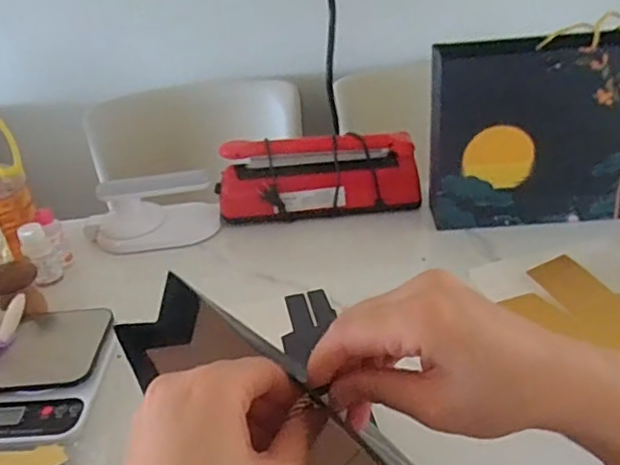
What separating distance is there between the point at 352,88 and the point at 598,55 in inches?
20.10

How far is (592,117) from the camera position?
2.443 feet

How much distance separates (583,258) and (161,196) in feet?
1.91

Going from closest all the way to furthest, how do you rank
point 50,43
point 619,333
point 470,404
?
1. point 470,404
2. point 619,333
3. point 50,43

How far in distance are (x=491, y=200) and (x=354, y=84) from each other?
439 millimetres

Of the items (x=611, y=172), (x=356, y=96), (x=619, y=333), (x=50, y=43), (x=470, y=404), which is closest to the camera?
(x=470, y=404)

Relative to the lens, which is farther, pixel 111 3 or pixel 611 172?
pixel 111 3

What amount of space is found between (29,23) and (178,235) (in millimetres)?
864

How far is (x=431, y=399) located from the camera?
0.887ft

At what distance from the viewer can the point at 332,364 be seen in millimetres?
290

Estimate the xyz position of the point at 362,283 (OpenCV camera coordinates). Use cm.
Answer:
(8.2, 7.9, 91.5)

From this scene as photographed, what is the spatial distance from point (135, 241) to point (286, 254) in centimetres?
22.4

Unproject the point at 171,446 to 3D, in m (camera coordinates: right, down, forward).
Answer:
(-0.054, 0.084, 0.232)

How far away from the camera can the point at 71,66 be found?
1457mm

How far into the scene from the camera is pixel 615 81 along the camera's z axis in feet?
2.35

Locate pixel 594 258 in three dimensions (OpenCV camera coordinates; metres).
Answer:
(0.350, 0.032, 0.727)

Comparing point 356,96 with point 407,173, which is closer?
point 407,173

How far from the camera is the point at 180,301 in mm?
378

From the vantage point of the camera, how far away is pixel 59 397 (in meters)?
0.59

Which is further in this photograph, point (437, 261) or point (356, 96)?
point (356, 96)

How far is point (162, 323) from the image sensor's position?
37.1cm

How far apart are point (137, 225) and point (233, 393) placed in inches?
25.90

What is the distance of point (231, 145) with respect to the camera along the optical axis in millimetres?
844
